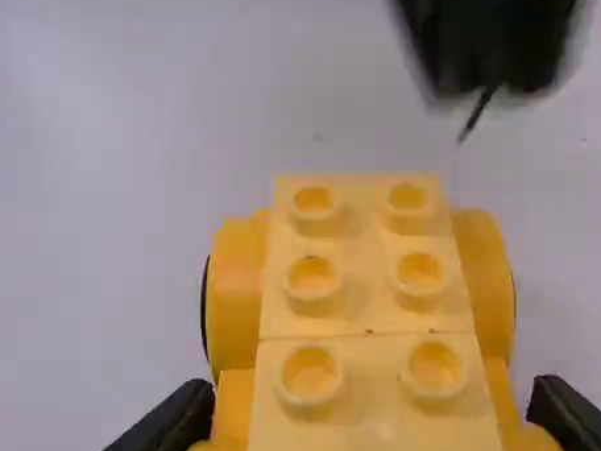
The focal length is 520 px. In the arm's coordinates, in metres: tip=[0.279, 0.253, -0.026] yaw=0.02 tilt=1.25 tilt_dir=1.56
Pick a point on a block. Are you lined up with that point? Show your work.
Block: pixel (373, 429)
Where the gripper would land, going straight down: (380, 408)
Error right in the picture ≈ -0.003 m
Error up in the picture ≈ -0.017 m
Picture right, in the arm's axes = (cos(yaw), sin(yaw)) = (cos(0.02), sin(0.02)) = (1.000, 0.020)
Picture up, in the arm's axes = (-sin(yaw), cos(yaw)) = (-0.020, 1.000)
Move = error right * picture right + error up * picture up = -0.003 * (1.000, 0.020) + (-0.017) * (-0.020, 1.000) = (-0.003, -0.017) m
New position = tip + move = (0.279, 0.253) + (-0.003, -0.017) = (0.276, 0.236) m
Length of the move = sqrt((-0.003)^2 + (-0.017)^2) = 0.017 m
Lined up (within 0.02 m)? 0.017 < 0.02, so yes
